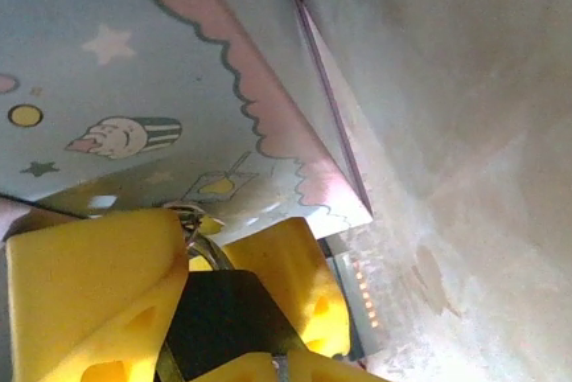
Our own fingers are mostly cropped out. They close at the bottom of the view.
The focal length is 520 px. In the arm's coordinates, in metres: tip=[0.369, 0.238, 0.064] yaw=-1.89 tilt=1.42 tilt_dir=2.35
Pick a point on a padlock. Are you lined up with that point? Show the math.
Padlock: at (231, 323)
Spot straight below the gripper: (564, 279)
Gap right in the image: about -0.010 m
Gap up in the image: about -0.012 m
Image right, in the arm's axes = (cos(yaw), sin(yaw)) = (cos(-1.89), sin(-1.89)) = (-0.314, -0.949)
Image up, in the arm's axes = (-sin(yaw), cos(yaw)) = (0.949, -0.314)
Move = gap right * image right + gap up * image up = -0.010 * (-0.314, -0.949) + (-0.012) * (0.949, -0.314) = (-0.008, 0.013) m
Goal = tip + move = (0.369, 0.238) + (-0.008, 0.013) = (0.361, 0.251) m
Length of the move = sqrt((-0.008)^2 + 0.013^2) = 0.015 m
Lined up (within 0.02 m)? 0.015 < 0.02, so yes
